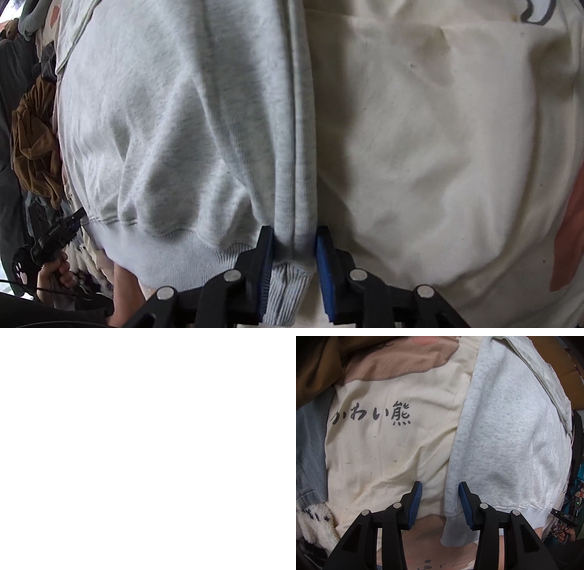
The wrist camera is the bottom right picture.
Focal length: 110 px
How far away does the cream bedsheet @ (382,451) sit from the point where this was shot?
109 millimeters.

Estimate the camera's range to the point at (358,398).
90 millimeters.

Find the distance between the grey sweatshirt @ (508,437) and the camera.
138 millimeters.

